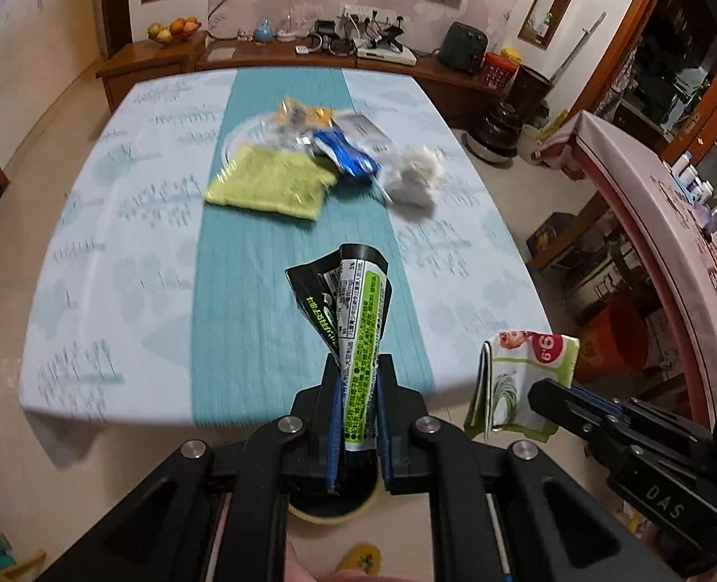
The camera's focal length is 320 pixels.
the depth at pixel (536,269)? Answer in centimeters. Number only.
138.8
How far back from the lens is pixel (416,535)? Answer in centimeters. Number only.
79.5
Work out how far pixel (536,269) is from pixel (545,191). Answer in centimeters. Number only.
84.4
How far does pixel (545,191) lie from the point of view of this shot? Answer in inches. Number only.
72.6
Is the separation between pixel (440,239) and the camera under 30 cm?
No
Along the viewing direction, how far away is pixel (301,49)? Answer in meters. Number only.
1.349
